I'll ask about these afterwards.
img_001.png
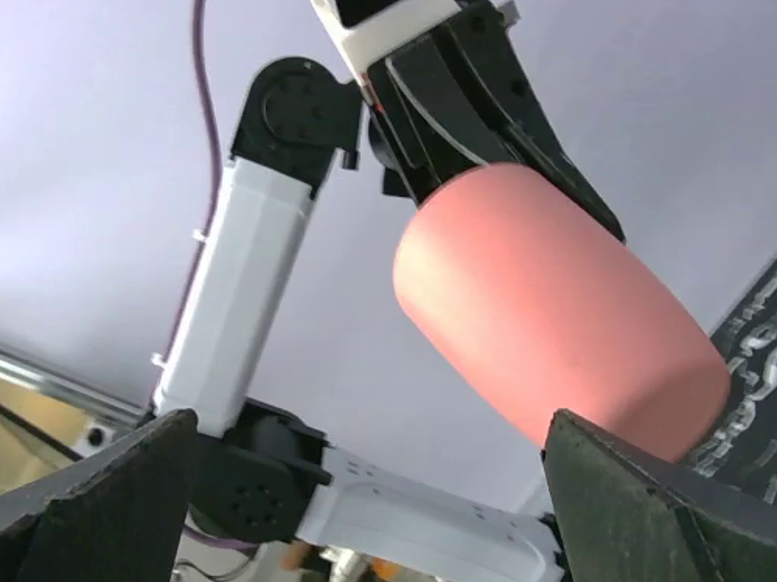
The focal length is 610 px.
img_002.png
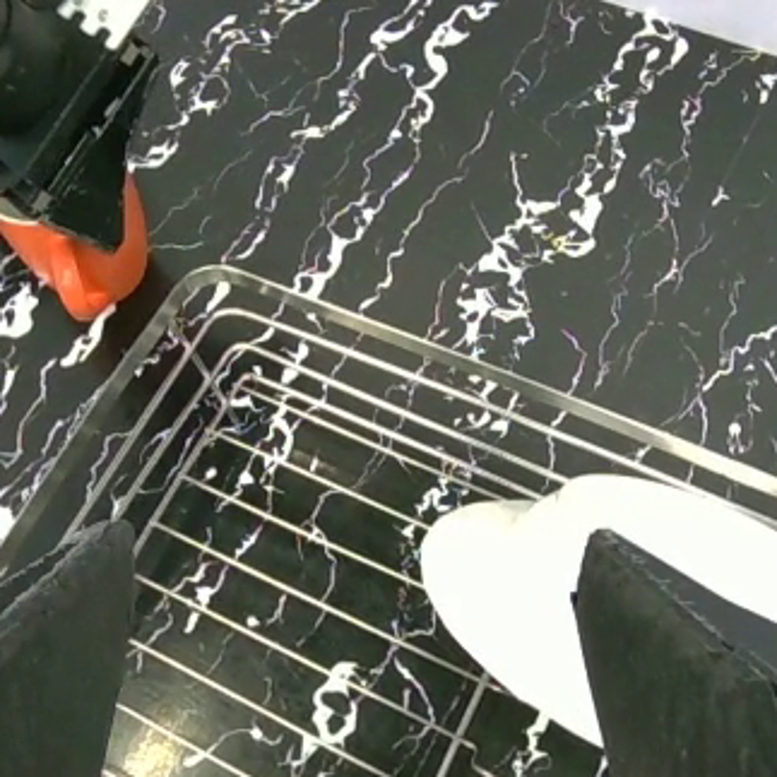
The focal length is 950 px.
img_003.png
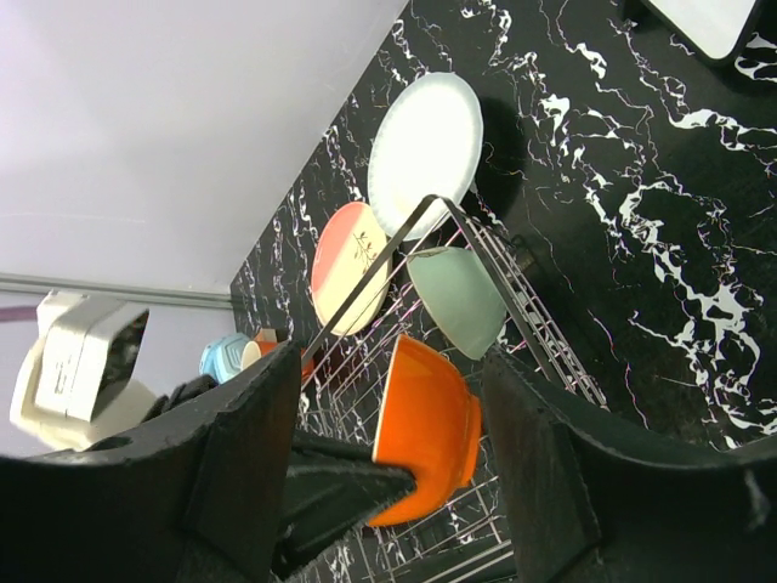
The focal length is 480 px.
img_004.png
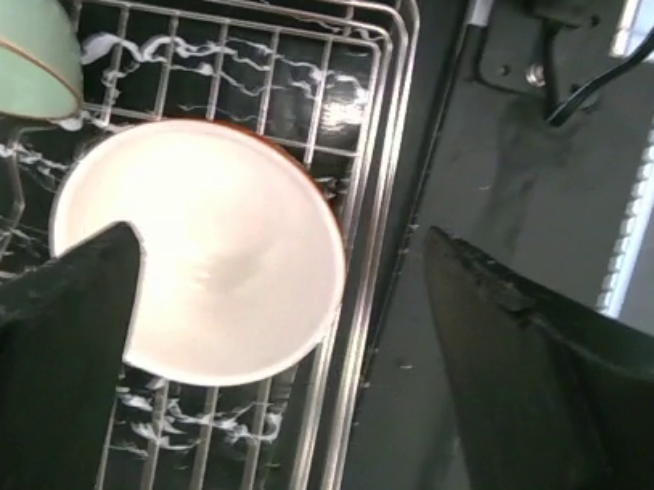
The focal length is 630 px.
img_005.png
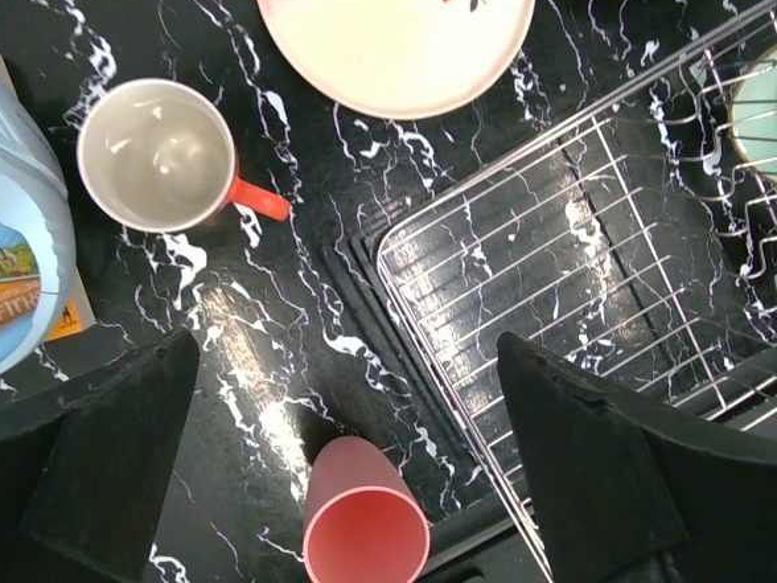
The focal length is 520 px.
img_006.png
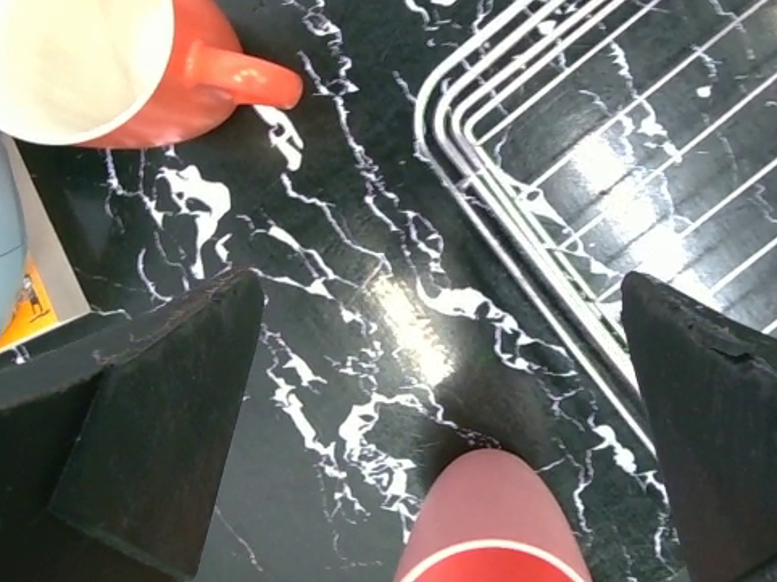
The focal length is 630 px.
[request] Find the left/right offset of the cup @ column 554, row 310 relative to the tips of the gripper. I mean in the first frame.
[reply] 56 mm right
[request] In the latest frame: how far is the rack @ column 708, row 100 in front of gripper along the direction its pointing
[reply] 153 mm
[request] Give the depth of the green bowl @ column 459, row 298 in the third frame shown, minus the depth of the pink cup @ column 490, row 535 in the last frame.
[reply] 198 mm
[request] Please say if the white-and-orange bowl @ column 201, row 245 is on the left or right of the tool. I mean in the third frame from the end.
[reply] Left
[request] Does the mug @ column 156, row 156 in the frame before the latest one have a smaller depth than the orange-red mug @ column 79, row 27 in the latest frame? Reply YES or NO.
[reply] NO
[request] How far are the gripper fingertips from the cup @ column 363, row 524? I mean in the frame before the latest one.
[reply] 267 mm
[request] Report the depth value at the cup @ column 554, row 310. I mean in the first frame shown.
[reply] 182 mm
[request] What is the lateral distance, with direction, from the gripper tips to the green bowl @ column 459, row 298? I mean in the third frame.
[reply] 59 mm right
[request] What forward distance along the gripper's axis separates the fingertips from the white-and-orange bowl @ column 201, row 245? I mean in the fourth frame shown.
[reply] 70 mm
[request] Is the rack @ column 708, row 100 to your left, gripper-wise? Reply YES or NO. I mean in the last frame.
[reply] NO
